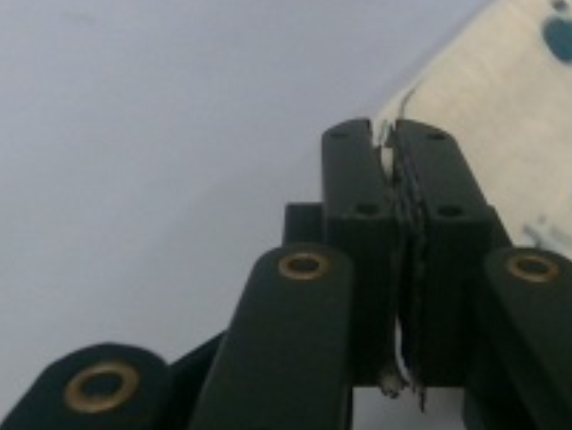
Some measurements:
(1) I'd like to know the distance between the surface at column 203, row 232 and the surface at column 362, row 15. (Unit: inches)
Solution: about 2.5 in
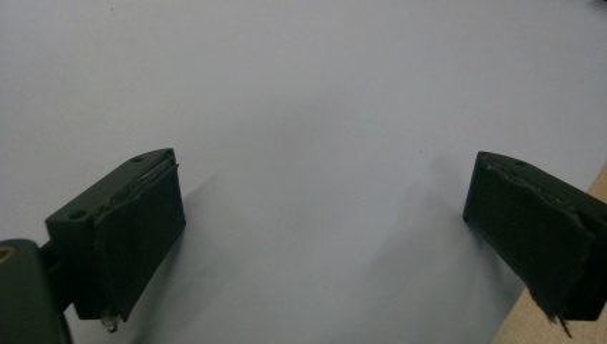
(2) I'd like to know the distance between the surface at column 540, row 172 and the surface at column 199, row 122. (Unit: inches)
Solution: about 4.3 in
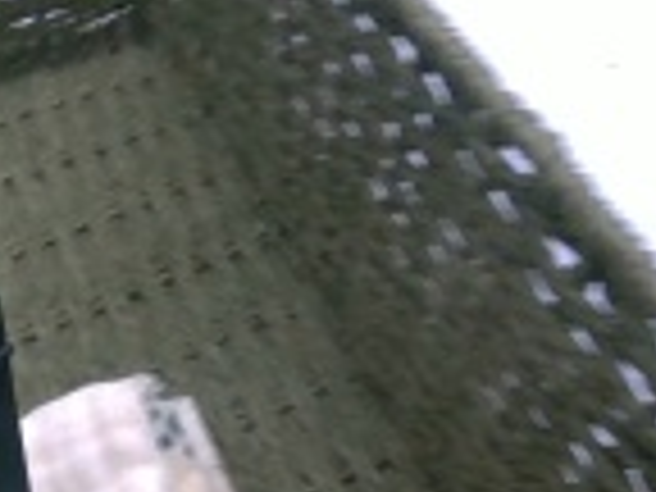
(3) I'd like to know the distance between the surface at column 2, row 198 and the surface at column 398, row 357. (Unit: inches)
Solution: about 5.2 in
